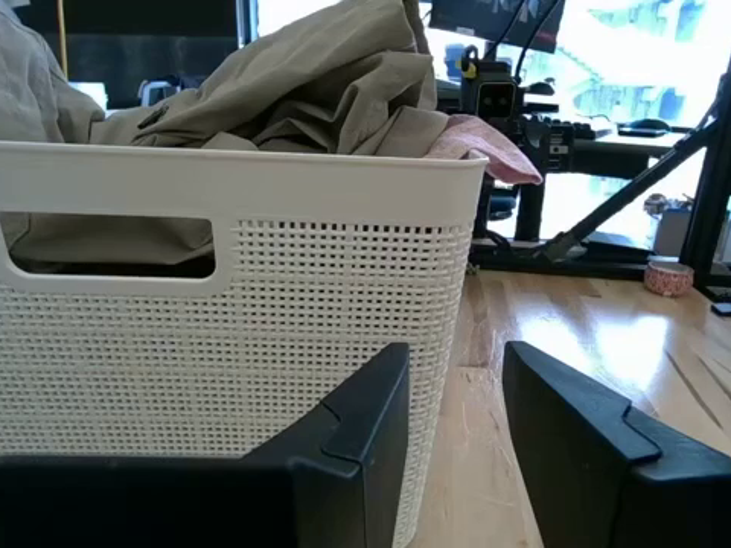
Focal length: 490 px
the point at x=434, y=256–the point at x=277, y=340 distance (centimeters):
7
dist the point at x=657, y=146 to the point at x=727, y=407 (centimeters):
83
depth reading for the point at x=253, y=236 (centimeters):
19
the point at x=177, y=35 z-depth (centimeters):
343
